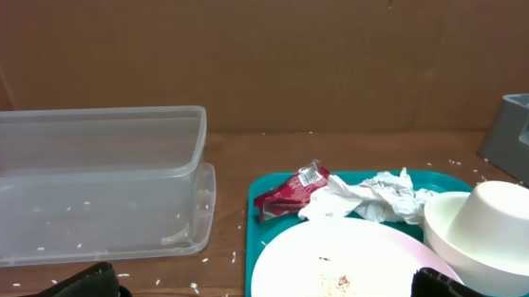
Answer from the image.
Suppose the image is mirrored across its horizontal midline. Is the tissue then right or left of centre?
Right.
Which vertical edge of the picture, right or left, is nearest to the cup?
Right.
Suppose a sheet of paper hides the photo's left half. Would most of the tissue be hidden?
No.
If a robot told to pick up whichever of the cup or the red wrapper is on the right grabbed the wrong one, which did it grab?
The red wrapper.
